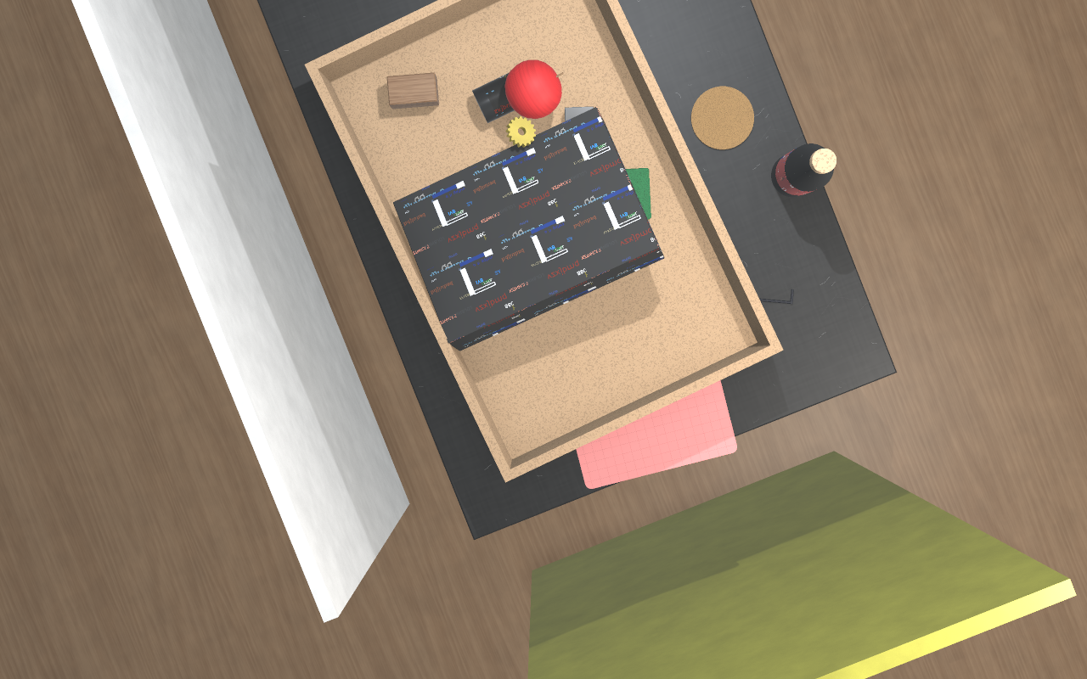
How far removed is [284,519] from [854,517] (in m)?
0.922

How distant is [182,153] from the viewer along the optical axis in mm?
2143

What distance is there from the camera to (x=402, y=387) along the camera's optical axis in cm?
300.6

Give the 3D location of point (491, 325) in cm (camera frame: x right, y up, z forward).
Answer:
(-6.8, 1.8, 195.6)

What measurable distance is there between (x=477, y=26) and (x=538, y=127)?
16.1cm

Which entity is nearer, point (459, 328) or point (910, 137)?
point (459, 328)

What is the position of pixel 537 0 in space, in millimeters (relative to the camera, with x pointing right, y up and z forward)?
(-8, 463, 2061)

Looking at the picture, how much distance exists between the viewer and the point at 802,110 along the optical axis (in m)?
2.990

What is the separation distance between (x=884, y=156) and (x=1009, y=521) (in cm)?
77.0

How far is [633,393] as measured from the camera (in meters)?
2.078

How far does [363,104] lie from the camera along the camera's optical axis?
2065mm

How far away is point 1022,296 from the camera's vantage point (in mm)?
3001

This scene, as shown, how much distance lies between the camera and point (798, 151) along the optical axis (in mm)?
1921

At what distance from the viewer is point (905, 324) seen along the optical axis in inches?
118.22

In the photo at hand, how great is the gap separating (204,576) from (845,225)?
1457 millimetres

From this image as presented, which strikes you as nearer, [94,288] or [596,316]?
[596,316]
